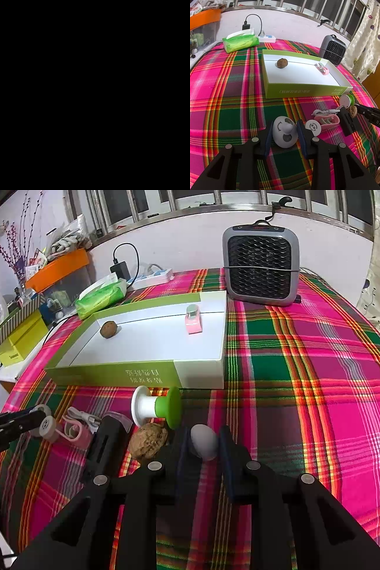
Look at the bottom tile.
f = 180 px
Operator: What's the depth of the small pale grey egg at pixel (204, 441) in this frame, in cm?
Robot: That's 10.9 centimetres.
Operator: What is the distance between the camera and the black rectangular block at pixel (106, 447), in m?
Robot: Close to 0.120 metres.
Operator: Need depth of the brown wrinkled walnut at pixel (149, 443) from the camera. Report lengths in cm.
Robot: I'd say 11.0 centimetres.
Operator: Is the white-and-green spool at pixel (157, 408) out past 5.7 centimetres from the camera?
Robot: yes
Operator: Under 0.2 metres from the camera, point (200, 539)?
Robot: yes
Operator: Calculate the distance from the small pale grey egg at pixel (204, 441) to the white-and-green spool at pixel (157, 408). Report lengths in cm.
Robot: Looks like 4.2 centimetres.
